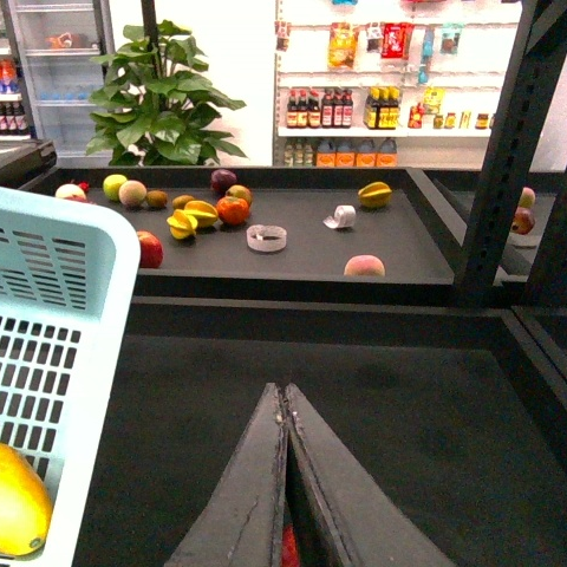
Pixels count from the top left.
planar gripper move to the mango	Left by 18 cm and down by 25 cm
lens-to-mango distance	36 cm
